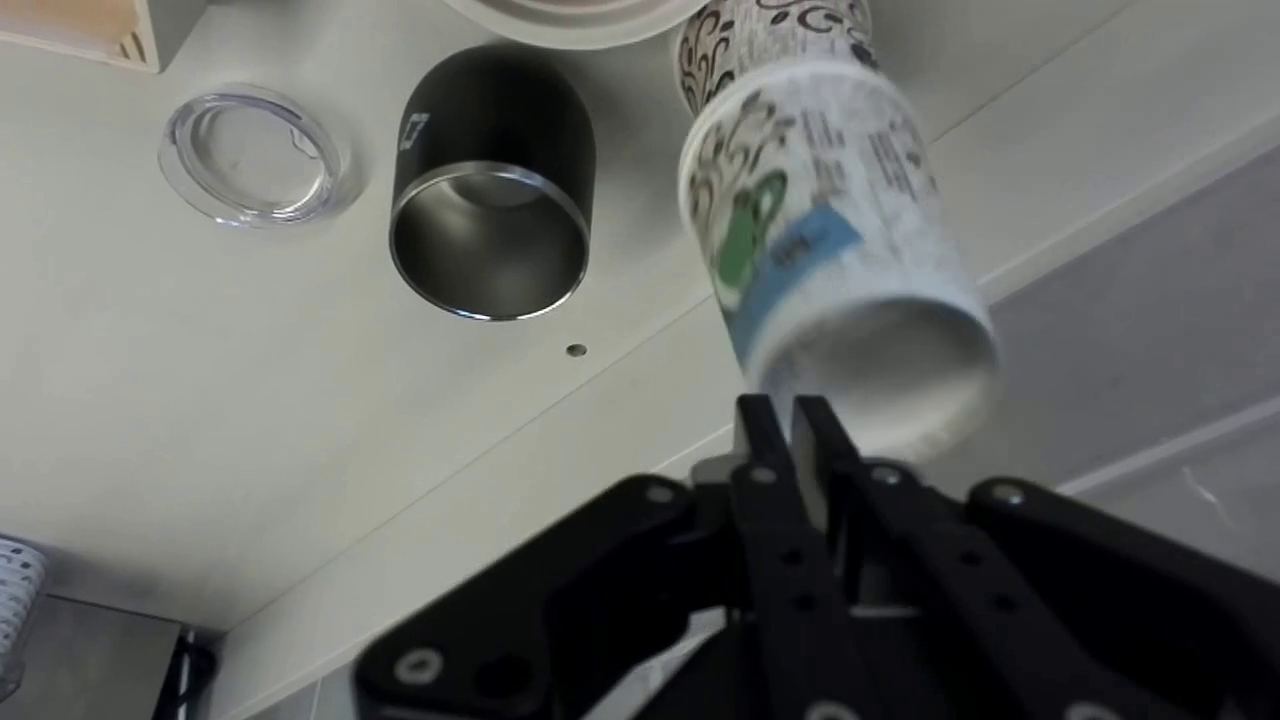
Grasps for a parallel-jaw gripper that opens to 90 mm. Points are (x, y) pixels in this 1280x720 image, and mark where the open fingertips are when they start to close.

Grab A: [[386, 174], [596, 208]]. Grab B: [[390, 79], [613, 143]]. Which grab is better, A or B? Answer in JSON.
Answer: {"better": "A", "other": "slips"}

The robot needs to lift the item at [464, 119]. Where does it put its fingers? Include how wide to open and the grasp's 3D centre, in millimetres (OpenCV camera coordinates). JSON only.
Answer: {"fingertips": [[389, 177], [594, 198]], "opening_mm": 90, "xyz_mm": [-67, -78, 328]}

